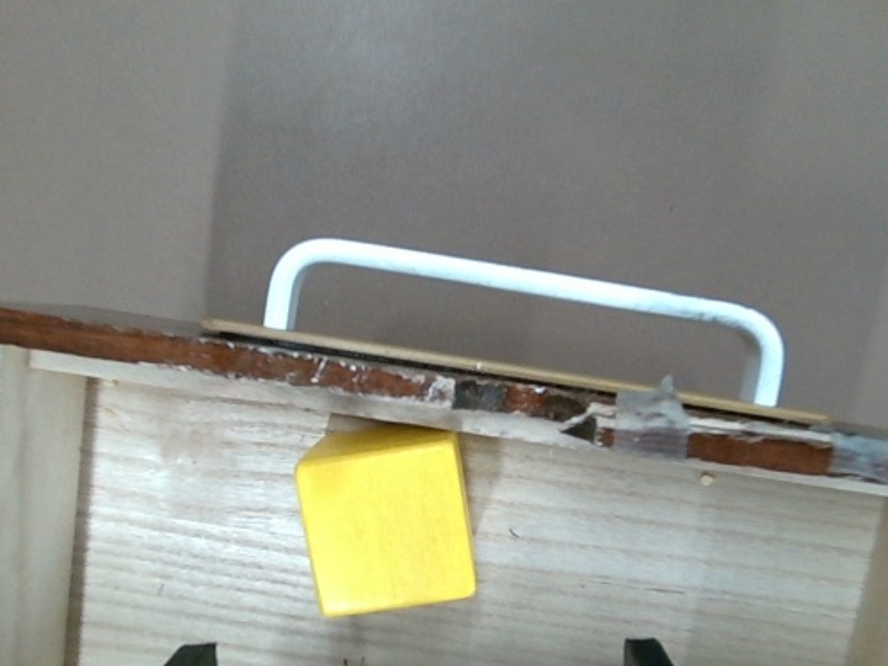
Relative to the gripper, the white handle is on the left.
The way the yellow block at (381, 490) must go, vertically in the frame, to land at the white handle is up.
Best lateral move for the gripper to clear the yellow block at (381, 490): right.
